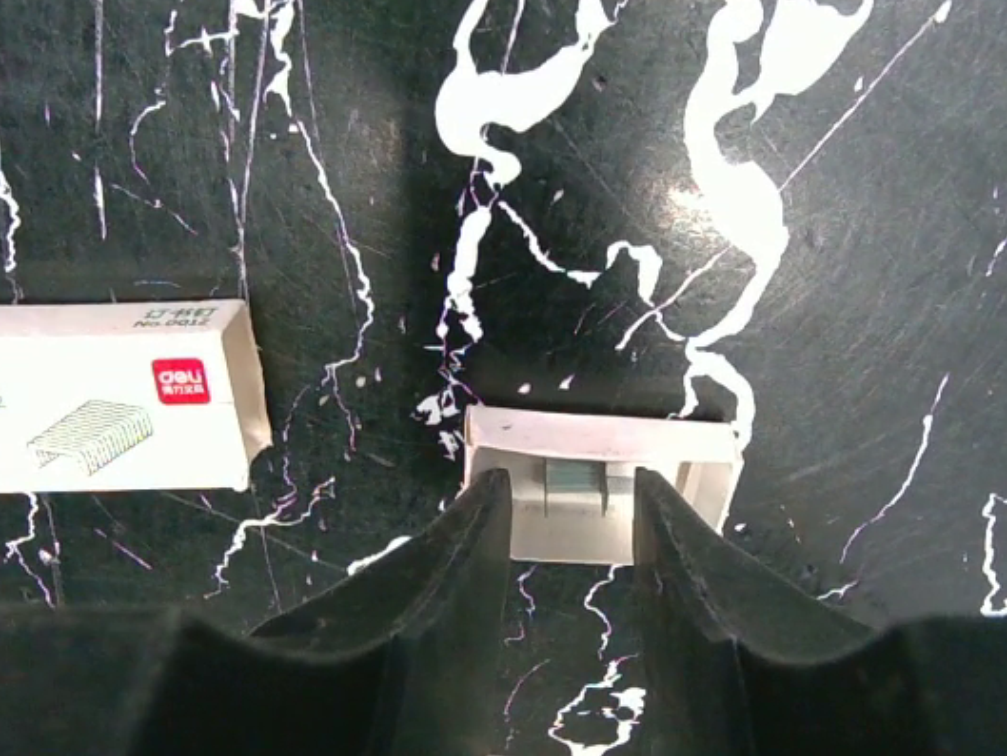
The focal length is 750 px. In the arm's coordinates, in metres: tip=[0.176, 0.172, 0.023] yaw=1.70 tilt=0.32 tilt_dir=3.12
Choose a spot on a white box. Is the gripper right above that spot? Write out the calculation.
White box: pixel (96, 397)
Going straight down, the gripper lands at: (569, 474)
Offset right in the picture ≈ -0.081 m
Offset up in the picture ≈ 0.029 m
Picture right, in the arm's axes = (cos(yaw), sin(yaw)) = (cos(1.70), sin(1.70)) = (-0.129, 0.992)
Picture up, in the arm's axes = (-sin(yaw), cos(yaw)) = (-0.992, -0.129)
Move = offset right × picture right + offset up × picture up = -0.081 × (-0.129, 0.992) + 0.029 × (-0.992, -0.129) = (-0.018, -0.084) m
New position = tip + move = (0.176, 0.172) + (-0.018, -0.084) = (0.158, 0.088) m
Distance to move = √((-0.018)² + (-0.084)²) = 0.086 m
Lined up (within 0.02 m)? 0.086 ≥ 0.02, so no
